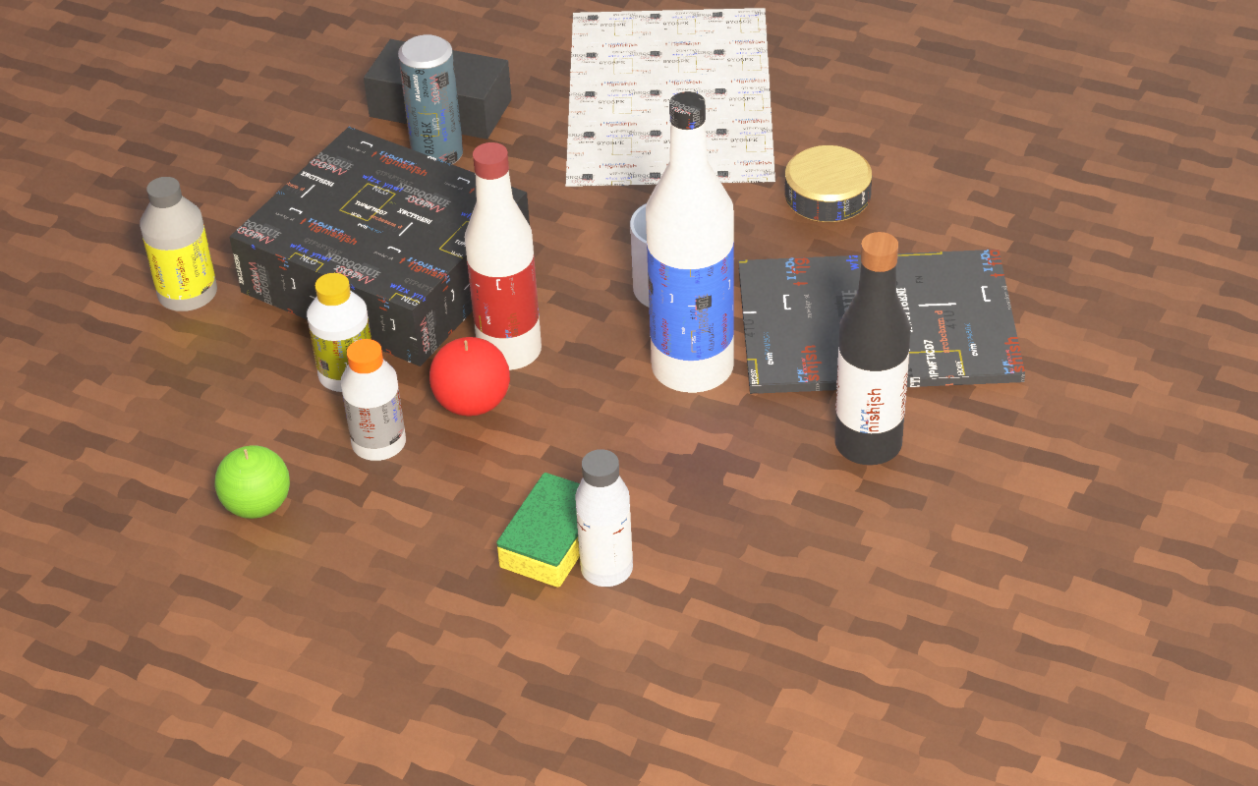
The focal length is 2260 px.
**Now find how far the bottle at pixel (873, 360) is from the surface at (1084, 648). Answer in meters.**
Approximately 0.29m

**Distance of the bottle at pixel (873, 360) from the lens (meters)?**
Approximately 1.90m

**quick check: the surface at (718, 304) or the surface at (601, 150) closer to cam?**
The surface at (718, 304)

**What is the true 3D distance from the book at pixel (933, 299) to the can at pixel (430, 97) (meters)?**
Approximately 0.53m

